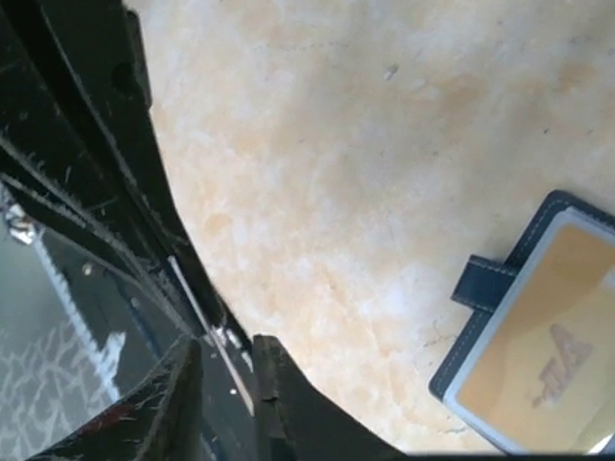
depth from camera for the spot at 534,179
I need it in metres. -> approximately 0.265 metres
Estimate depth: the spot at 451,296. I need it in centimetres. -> approximately 27.0 centimetres
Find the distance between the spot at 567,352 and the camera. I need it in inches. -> approximately 9.5 inches
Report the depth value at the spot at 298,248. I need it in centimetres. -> approximately 34.2 centimetres
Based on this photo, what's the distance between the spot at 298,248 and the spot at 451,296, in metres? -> approximately 0.100 metres
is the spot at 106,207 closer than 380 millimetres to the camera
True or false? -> true
